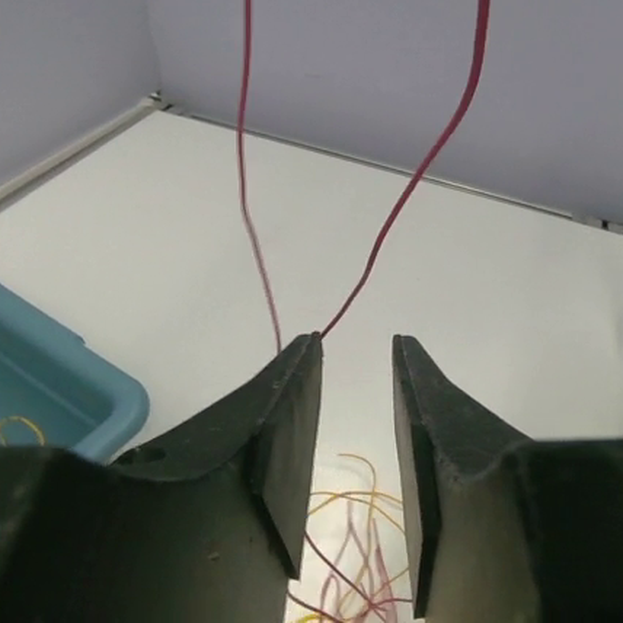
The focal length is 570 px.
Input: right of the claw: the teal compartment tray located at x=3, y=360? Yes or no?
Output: no
